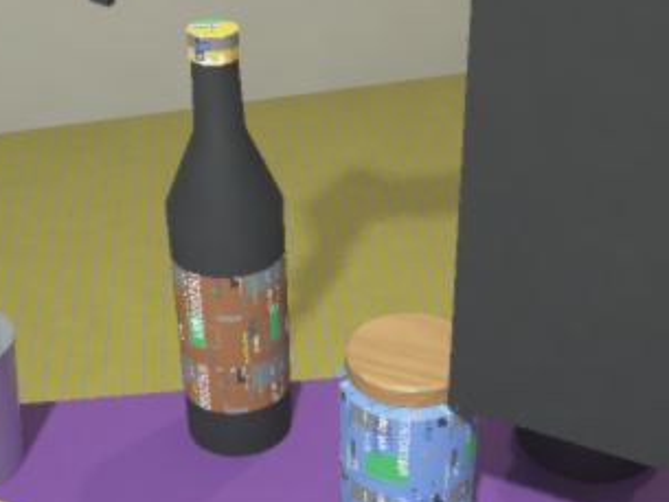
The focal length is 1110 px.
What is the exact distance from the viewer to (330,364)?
92.52 inches

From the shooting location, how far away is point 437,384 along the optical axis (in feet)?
2.02

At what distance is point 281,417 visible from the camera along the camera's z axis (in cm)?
79.9

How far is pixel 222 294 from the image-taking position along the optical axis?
2.378 feet

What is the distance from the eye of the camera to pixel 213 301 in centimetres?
72.8

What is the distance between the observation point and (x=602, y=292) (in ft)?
1.74

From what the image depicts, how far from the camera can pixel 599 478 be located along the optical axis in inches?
29.78

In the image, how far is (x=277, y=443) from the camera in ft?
2.64

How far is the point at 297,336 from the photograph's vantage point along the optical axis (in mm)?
2442
